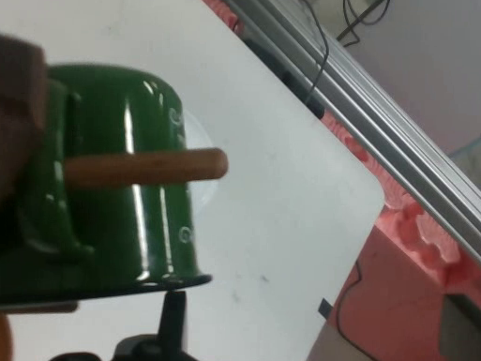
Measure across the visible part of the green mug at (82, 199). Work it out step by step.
Actual span ≈ 7.7 cm
Opposite edges: (68, 65), (93, 297)
Apparent span = √((93 - 68)² + (297 - 65)²) = 233 px
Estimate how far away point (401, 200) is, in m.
1.065
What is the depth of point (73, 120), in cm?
17.9
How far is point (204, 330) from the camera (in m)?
0.481
